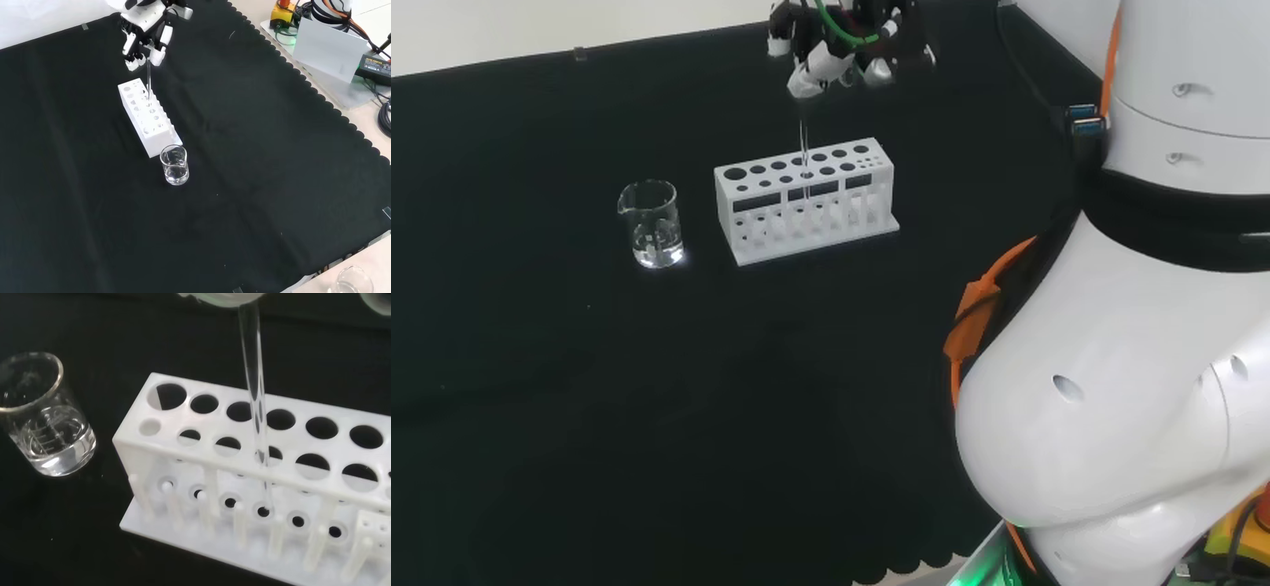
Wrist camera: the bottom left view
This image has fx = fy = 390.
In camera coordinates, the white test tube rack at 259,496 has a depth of 33.4 centimeters.
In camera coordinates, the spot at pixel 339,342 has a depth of 44.5 centimeters.
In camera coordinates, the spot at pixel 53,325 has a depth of 52.1 centimeters.
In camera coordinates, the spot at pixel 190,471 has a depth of 35.6 centimeters.
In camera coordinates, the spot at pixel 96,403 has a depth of 42.7 centimeters.
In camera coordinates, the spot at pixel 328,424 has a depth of 30.4 centimeters.
